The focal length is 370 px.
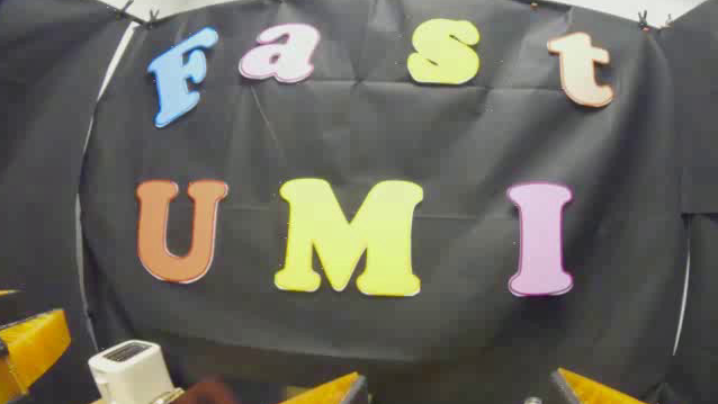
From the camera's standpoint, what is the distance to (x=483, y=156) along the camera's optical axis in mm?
850

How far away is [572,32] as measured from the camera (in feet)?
2.87

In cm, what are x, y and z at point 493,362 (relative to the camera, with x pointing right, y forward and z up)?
(30.7, 74.5, -43.7)

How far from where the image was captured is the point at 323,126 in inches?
36.90

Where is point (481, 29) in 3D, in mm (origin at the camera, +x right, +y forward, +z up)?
(326, 933, 598)

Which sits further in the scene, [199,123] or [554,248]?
[199,123]

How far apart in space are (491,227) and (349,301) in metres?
0.40

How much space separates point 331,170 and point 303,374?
57.6 cm

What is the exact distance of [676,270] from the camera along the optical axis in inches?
25.99

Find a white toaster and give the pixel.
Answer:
(128, 376)

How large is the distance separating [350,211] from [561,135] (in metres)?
0.58

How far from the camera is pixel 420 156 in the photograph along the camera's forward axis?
0.89 metres

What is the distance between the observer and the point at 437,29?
37.73 inches

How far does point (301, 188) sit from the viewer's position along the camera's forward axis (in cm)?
90.1

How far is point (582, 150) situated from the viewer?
2.589ft

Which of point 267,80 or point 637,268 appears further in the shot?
point 267,80

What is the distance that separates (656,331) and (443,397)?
1.976 ft

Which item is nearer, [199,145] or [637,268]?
[637,268]
